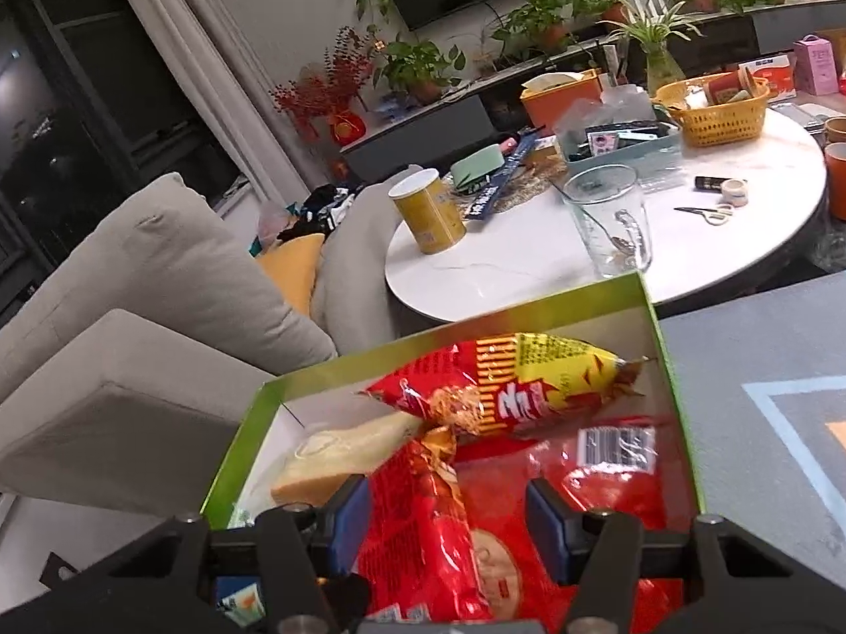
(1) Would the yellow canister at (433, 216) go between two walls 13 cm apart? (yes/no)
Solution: Yes
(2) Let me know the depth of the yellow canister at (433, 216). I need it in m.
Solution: The yellow canister at (433, 216) lies at roughly 0.740 m from the camera.
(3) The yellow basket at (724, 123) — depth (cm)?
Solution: The depth of the yellow basket at (724, 123) is 60.0 cm.
